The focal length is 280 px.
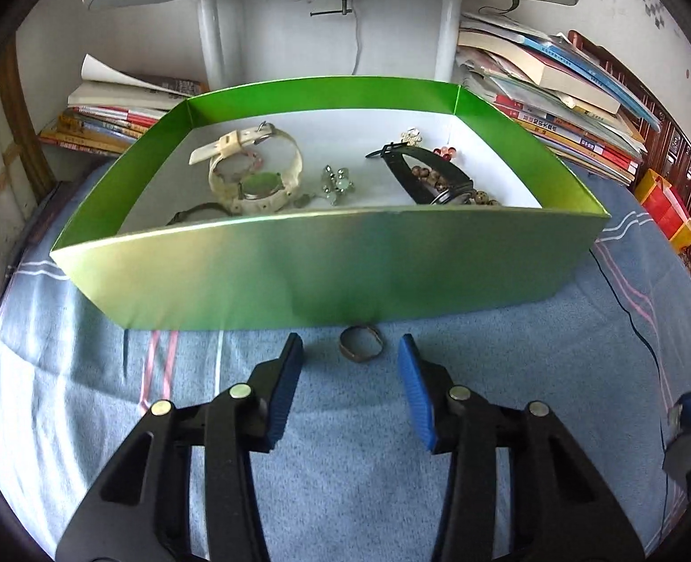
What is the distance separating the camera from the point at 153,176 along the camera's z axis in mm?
160

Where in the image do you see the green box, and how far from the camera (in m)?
(331, 265), 0.094 m

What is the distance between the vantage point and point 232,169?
19.7cm

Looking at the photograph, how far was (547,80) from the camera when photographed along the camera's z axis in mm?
159

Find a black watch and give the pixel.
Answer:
(427, 175)

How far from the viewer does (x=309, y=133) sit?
22.0cm

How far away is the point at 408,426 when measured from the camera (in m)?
0.106

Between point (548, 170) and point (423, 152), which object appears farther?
point (423, 152)

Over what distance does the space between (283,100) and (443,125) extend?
0.158 m

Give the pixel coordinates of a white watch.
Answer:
(251, 171)

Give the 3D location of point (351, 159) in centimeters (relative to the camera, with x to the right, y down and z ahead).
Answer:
(0.5, -10.2, 21.5)

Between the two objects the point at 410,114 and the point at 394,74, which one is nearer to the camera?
the point at 410,114

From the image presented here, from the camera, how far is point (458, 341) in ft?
0.426

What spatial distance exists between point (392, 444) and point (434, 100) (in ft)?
0.924

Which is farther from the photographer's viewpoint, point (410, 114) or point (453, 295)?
point (410, 114)

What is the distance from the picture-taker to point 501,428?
63 millimetres

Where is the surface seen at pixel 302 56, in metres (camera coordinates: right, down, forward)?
(-0.072, -0.361, 0.330)

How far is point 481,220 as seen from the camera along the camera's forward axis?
0.266 ft

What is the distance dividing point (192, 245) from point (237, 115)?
8.09 inches

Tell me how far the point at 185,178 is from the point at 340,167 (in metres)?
0.131

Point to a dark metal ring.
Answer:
(361, 342)
